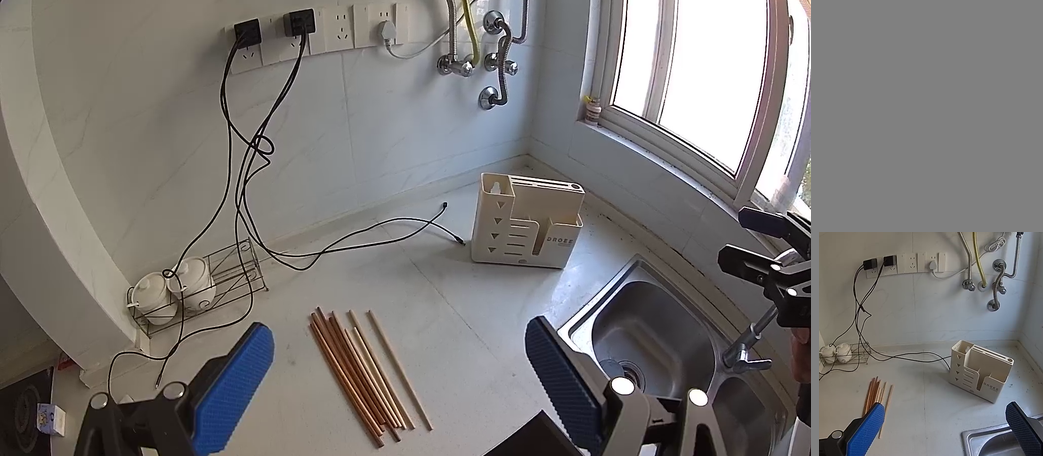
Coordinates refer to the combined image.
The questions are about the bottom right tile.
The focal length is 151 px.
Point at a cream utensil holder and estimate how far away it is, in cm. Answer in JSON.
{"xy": [979, 371], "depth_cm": 54.1}
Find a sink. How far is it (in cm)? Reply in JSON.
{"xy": [995, 452], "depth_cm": 49.9}
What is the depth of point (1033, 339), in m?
0.691
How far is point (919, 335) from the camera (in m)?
0.748
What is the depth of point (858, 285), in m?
0.532
